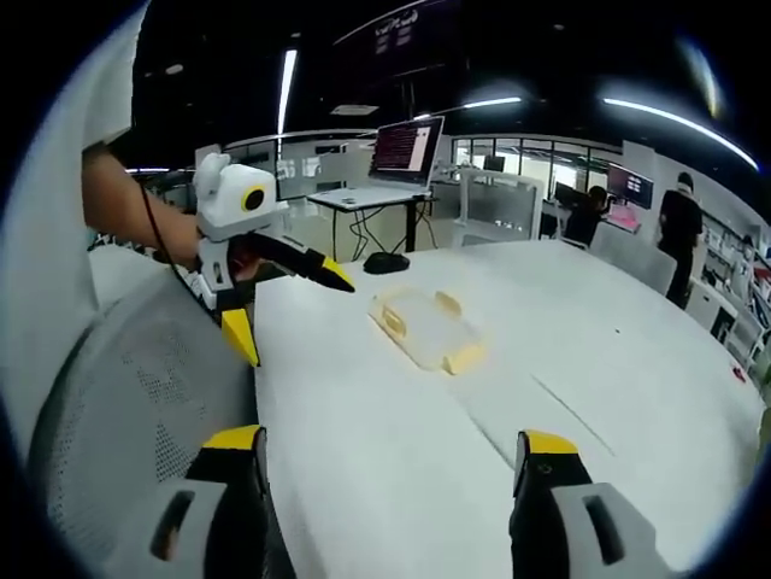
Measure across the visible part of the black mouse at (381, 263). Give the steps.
True span ≈ 9.9 cm
Edges: (364, 263), (408, 263)
Apparent span = 408 - 364 = 44 px
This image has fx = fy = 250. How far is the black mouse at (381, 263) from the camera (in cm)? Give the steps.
Distance = focal length · true span / apparent span = 250 · 9.9 / 44 = 56.2 cm
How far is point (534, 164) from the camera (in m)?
3.923
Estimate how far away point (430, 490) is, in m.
0.170
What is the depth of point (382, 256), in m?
0.551
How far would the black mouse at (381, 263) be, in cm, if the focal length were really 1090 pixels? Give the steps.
Distance = focal length · true span / apparent span = 1090 · 9.9 / 44 = 245.2 cm
